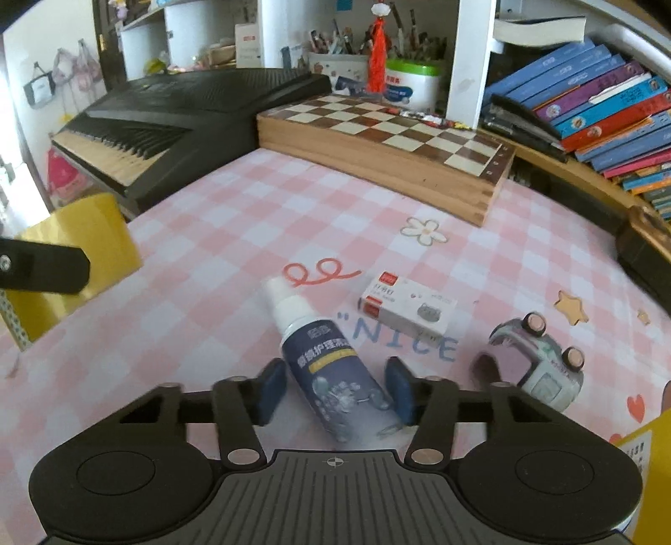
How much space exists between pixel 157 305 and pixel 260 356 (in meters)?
0.09

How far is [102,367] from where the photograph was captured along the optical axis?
6.28 inches

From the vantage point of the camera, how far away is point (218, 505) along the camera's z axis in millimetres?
41

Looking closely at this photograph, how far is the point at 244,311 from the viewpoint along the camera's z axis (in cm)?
19.4

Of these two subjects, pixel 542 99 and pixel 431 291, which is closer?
pixel 431 291

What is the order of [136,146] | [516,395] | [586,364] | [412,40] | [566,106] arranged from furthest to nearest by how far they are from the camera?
[412,40], [136,146], [566,106], [586,364], [516,395]

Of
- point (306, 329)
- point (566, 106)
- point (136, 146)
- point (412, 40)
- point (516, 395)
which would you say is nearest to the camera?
point (516, 395)

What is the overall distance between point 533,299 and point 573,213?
197 mm

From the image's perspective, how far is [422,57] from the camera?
0.44m

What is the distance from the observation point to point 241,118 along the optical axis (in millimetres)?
342

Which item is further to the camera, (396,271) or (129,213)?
(129,213)

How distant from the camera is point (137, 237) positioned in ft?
0.81

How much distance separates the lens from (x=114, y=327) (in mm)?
181

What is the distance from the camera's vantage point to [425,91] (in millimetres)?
395

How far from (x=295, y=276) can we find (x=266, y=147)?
22.7 centimetres

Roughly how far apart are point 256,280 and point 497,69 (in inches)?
17.03

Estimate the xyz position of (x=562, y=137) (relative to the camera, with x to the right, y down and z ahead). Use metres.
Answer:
(0.314, -0.212, 0.314)

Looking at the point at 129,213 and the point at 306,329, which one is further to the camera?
the point at 129,213

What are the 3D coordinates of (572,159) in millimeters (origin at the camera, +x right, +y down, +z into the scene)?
(330, -184, 319)

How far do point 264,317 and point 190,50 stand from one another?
923mm

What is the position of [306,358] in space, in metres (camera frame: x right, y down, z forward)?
(-0.013, 0.028, 0.126)

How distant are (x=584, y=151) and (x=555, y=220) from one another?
156 mm

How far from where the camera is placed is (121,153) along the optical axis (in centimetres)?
36.7
